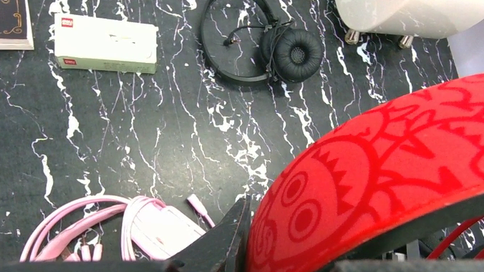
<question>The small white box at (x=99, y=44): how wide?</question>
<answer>2.4 inches</answer>
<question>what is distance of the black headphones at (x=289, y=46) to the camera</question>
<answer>16.7 inches</answer>
